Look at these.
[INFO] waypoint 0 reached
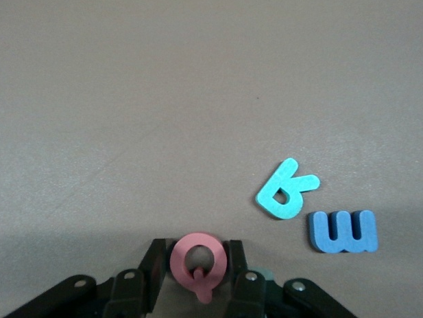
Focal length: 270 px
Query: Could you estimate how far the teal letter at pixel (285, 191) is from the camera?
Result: 6 in
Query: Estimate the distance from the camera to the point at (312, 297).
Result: 4 in
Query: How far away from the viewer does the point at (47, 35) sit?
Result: 7 in
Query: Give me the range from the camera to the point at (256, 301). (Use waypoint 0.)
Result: 4 in
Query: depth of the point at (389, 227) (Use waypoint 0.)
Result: 6 in
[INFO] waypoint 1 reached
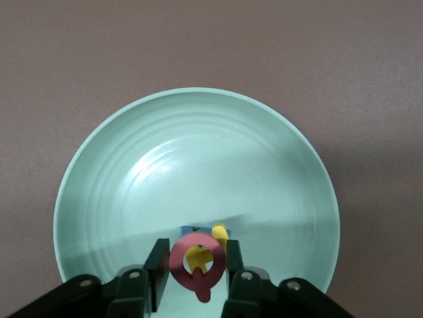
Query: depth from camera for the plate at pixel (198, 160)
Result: 8 in
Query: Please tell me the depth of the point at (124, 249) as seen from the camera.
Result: 8 in
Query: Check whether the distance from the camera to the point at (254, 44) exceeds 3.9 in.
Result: yes
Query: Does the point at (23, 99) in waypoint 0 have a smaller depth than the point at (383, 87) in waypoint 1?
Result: yes
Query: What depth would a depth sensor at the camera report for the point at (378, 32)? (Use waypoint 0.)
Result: 7 in
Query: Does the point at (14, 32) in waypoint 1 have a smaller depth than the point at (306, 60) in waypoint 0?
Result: no
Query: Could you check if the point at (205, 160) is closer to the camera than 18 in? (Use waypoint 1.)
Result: yes
